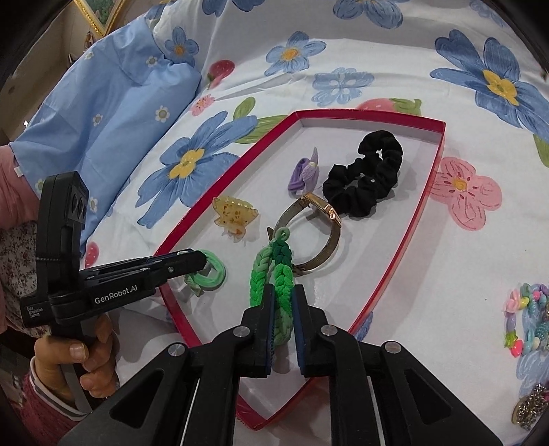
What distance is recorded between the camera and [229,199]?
201 mm

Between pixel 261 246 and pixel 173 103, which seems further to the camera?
pixel 173 103

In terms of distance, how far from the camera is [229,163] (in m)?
0.285

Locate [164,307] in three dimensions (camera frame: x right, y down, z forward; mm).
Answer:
(-116, 73, 183)

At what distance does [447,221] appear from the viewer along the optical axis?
124 mm

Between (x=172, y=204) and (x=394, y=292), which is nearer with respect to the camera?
(x=394, y=292)

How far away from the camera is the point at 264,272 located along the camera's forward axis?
14.2 cm

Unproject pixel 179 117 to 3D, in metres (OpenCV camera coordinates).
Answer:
(-0.288, -0.344, 0.497)

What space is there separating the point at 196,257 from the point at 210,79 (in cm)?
58.8

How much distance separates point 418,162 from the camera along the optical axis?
0.529 ft

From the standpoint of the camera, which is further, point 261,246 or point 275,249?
point 261,246

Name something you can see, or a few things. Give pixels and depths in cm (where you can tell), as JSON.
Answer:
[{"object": "braided green bracelet", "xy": [277, 269]}, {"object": "blue pillow", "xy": [113, 100]}, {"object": "red-rimmed tray", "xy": [374, 251], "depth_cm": 14.0}, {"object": "gold watch", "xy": [319, 233], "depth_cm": 17.1}, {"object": "black scrunchie", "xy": [367, 172], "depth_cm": 16.8}]

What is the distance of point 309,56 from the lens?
1.007 ft

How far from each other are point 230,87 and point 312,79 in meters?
0.230

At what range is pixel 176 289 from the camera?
0.662 feet

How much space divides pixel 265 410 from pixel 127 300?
114mm

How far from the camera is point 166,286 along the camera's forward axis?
0.633ft

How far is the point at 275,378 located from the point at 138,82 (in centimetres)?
87.3
